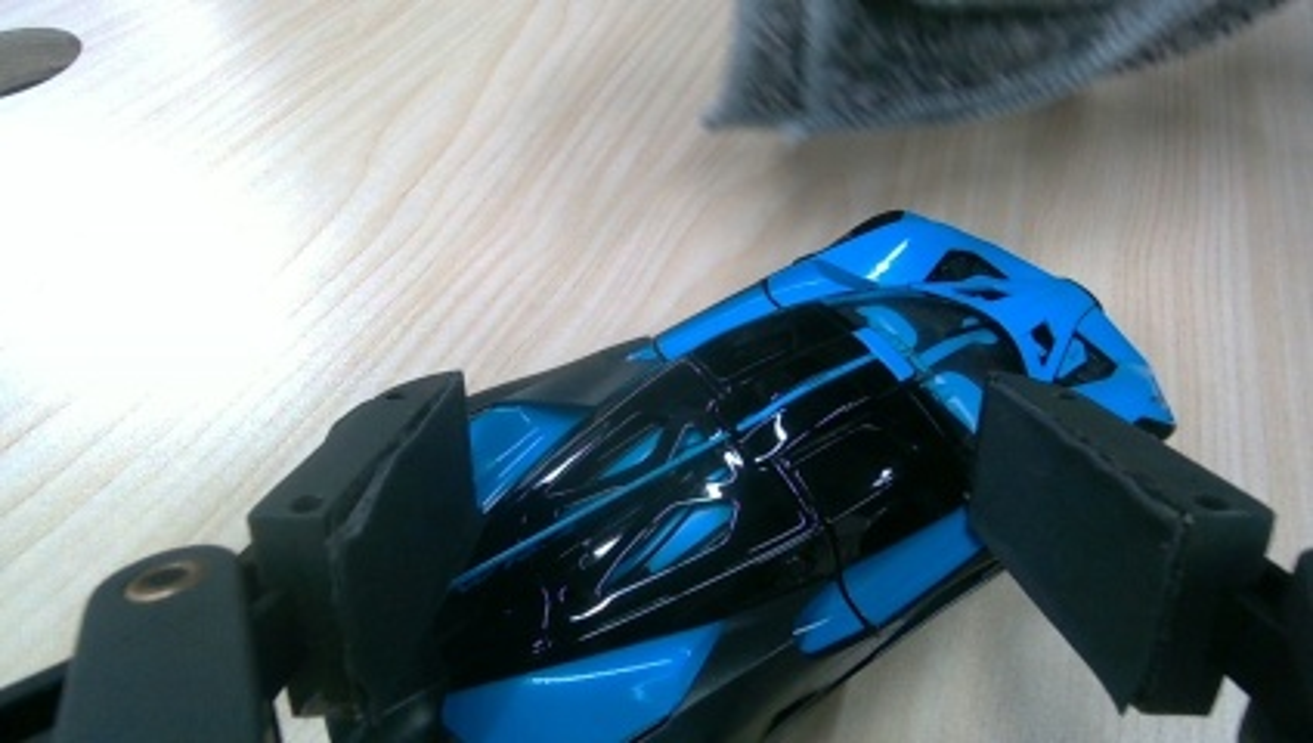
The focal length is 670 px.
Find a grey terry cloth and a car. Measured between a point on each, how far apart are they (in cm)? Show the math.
Grey terry cloth: at (840, 63), depth ~ 14.2 cm
Car: at (723, 472), depth ~ 9.9 cm
Difference in the image plane ~ 8.6 cm
Depth difference = 14.2 - 9.9 = 4.3 cm
Total distance = sqrt(difference in the image plane**2 + depth difference**2) = sqrt(8.6**2 + 4.3**2) = 9.6 cm
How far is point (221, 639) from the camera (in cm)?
5.3
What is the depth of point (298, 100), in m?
0.21
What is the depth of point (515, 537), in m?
0.08
